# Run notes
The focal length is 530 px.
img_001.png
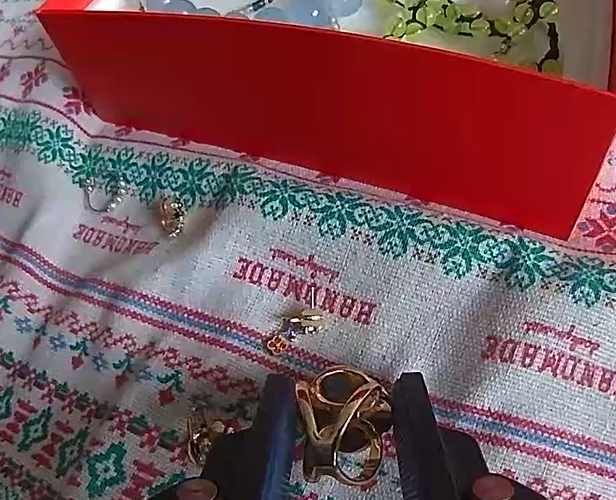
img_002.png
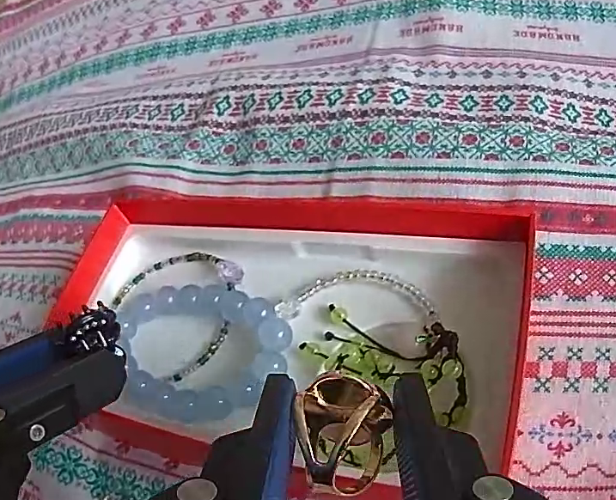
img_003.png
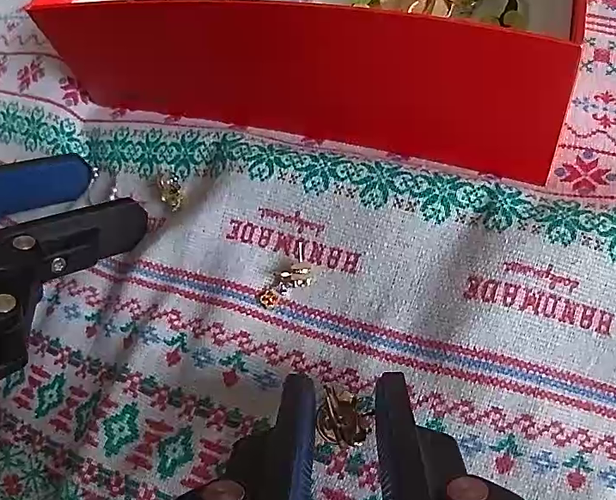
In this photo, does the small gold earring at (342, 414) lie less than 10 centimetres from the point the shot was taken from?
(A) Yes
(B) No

B

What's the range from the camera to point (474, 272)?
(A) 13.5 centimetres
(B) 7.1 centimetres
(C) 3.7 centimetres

A

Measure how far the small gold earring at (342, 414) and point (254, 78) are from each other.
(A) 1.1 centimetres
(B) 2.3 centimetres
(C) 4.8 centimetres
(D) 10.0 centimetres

D

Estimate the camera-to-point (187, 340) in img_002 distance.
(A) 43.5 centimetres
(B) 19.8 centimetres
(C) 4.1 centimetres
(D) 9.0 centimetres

B

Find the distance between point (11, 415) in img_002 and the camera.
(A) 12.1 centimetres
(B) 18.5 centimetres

A

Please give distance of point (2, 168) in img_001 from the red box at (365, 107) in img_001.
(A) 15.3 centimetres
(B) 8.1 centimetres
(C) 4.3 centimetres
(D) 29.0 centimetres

A

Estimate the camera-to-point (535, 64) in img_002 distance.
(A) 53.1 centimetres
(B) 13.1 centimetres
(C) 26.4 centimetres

C

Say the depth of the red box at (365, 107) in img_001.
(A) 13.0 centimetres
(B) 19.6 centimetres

A

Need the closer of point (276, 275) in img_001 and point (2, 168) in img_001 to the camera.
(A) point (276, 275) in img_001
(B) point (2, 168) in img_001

A

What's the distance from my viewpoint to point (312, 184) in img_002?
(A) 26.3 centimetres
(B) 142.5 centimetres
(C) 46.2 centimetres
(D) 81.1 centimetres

A

